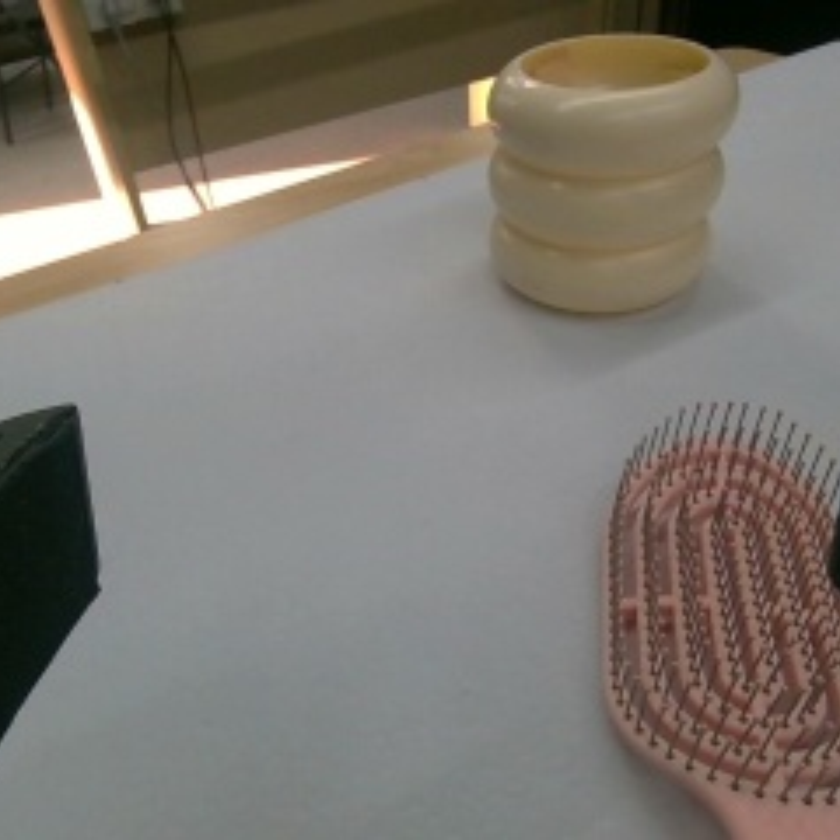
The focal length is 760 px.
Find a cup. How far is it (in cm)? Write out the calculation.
Location: (610, 166)
Edge pixels: (491, 173), (722, 173)
Span in pixels = 722 - 491 = 231 px
Physical span ~ 9.7 cm
Distance = focal length * physical span / span in pixels = 760 * 9.7 / 231 = 31.9 cm
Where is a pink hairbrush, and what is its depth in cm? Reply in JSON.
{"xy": [733, 610], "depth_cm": 21.8}
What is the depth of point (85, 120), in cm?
160.5
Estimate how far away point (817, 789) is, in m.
0.179
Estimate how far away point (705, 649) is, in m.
0.206
